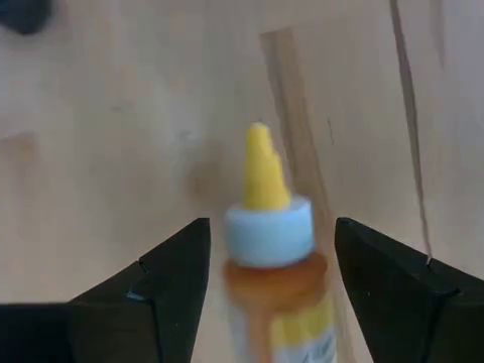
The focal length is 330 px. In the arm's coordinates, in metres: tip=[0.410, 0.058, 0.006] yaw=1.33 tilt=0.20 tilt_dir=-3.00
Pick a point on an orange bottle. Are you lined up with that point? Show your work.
Orange bottle: at (275, 272)
Spot straight below the gripper: (281, 236)
Gap right in the image ≈ -0.001 m
Gap up in the image ≈ -0.011 m
Image right, in the arm's axes = (cos(yaw), sin(yaw)) = (cos(1.33), sin(1.33)) = (0.238, 0.971)
Image up, in the arm's axes = (-sin(yaw), cos(yaw)) = (-0.971, 0.238)
Move = gap right × image right + gap up × image up = -0.001 × (0.238, 0.971) + (-0.011) × (-0.971, 0.238) = (0.010, -0.004) m
New position = tip + move = (0.410, 0.058) + (0.010, -0.004) = (0.420, 0.054) m
Distance to move = √(0.010² + (-0.004)²) = 0.011 m
Lined up (within 0.02 m)? 0.011 < 0.02, so yes
